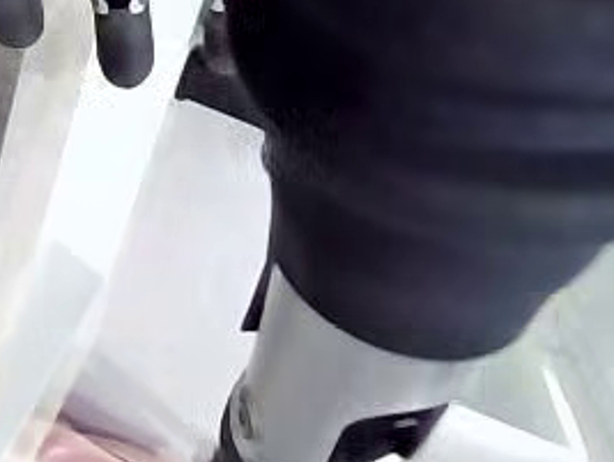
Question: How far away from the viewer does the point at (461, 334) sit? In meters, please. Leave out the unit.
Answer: 0.090

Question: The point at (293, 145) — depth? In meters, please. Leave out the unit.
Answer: 0.079

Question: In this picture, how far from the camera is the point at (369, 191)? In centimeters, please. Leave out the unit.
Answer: 7.7

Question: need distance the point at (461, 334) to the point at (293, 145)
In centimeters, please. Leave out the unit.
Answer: 3.2

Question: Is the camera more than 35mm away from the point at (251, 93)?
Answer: yep

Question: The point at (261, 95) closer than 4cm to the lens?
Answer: nope

